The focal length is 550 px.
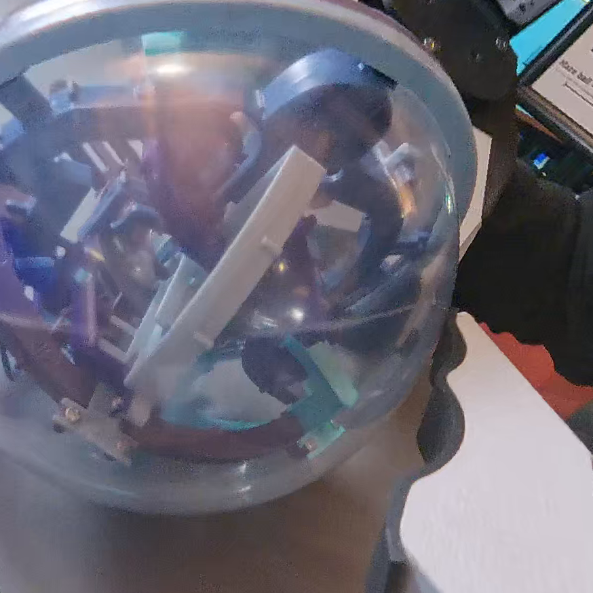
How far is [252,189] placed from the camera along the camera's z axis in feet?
0.361

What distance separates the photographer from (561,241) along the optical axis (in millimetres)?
432

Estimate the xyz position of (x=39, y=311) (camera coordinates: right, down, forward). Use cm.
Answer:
(-5.5, 0.3, 10.8)

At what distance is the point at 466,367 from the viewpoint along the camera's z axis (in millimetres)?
112

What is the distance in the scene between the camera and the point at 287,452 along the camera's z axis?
0.445ft

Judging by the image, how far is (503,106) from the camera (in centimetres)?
26.5

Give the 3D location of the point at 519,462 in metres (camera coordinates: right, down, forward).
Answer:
(0.032, 0.026, 0.090)

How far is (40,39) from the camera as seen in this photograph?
93 mm

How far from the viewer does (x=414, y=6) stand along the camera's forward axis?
24.9cm

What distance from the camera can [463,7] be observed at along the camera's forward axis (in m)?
0.265

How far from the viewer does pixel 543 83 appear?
0.851 metres

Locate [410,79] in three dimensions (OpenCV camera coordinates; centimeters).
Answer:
(1.9, -4.1, 11.6)
